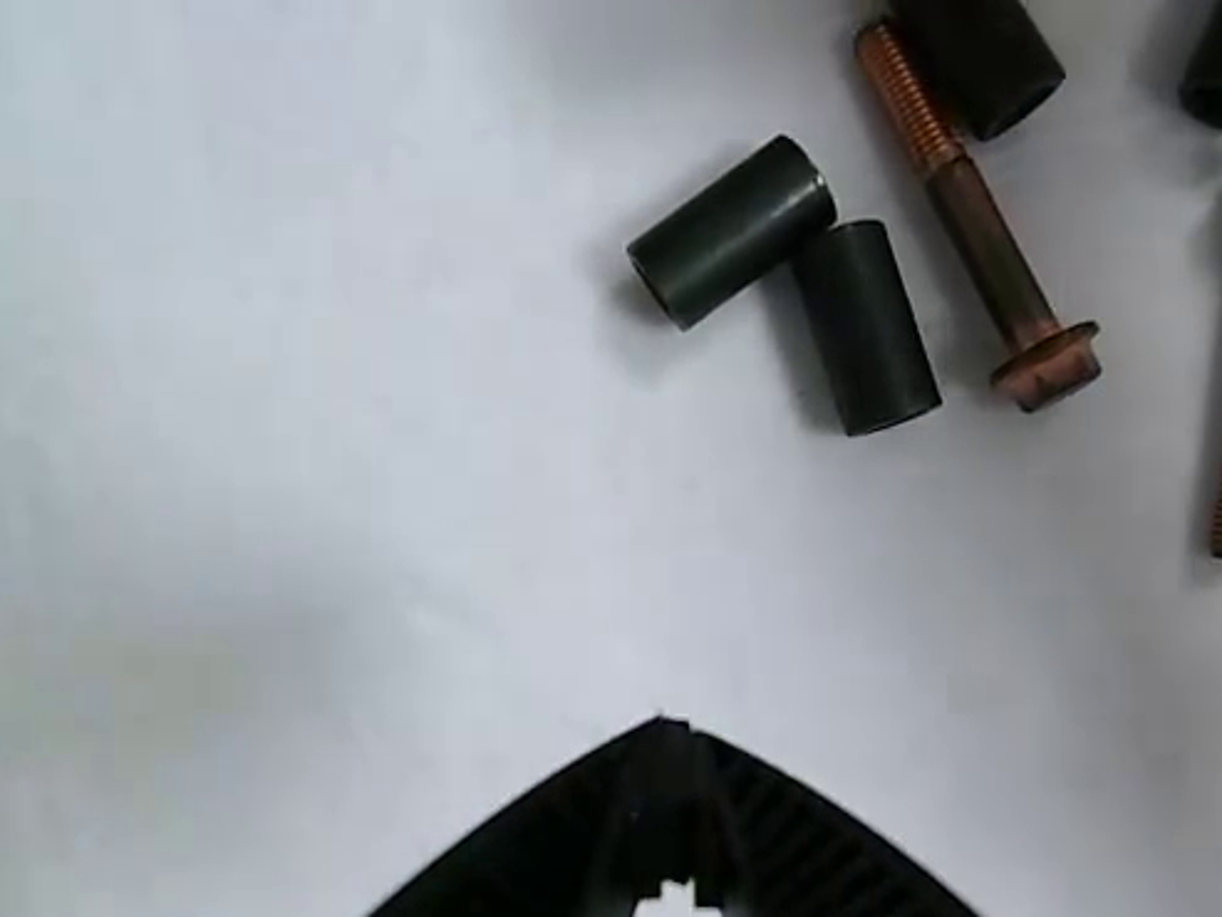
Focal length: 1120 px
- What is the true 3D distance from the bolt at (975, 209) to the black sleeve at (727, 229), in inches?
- 1.7 in
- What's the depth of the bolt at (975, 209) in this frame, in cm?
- 19.8 cm
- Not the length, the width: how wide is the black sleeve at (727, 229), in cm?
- 1.7 cm
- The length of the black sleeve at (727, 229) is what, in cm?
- 3.6 cm
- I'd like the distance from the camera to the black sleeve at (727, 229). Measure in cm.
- 19.2 cm
